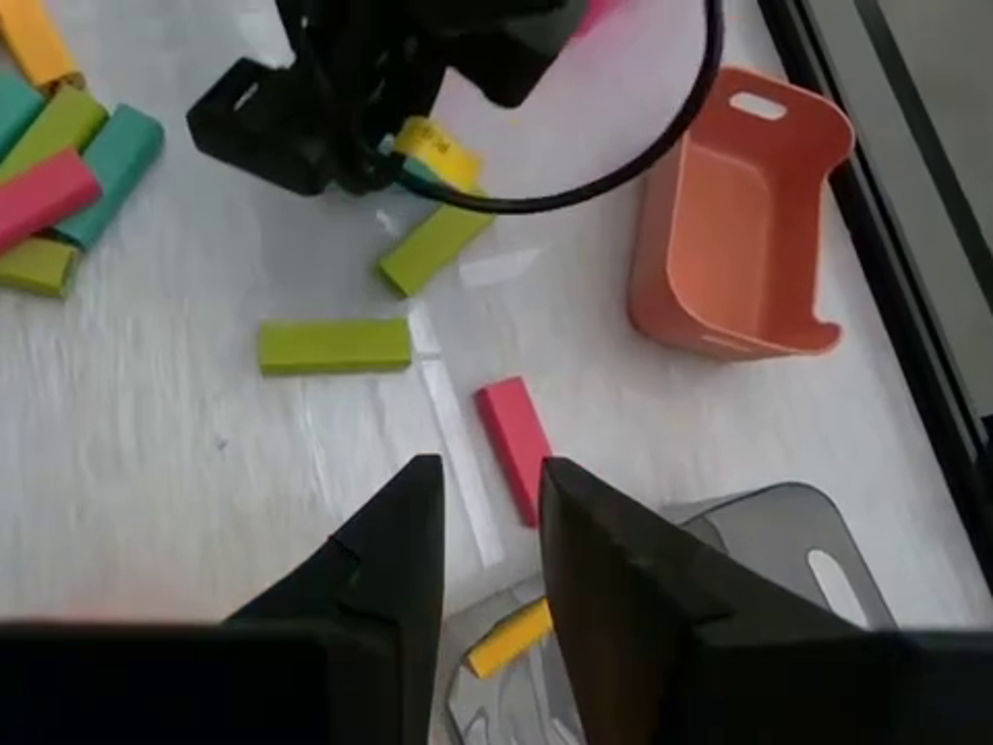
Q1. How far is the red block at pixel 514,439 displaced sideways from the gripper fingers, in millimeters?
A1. Close to 35 mm to the right.

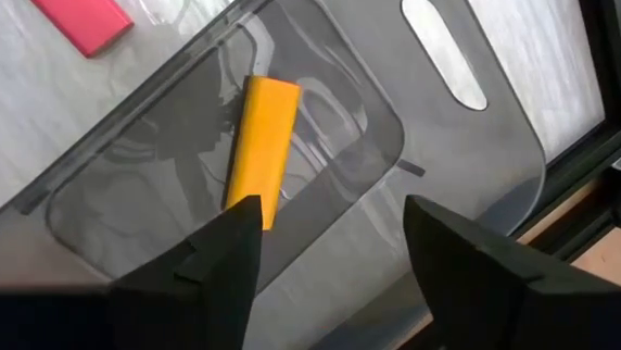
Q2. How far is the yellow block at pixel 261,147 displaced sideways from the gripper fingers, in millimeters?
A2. Close to 27 mm to the left.

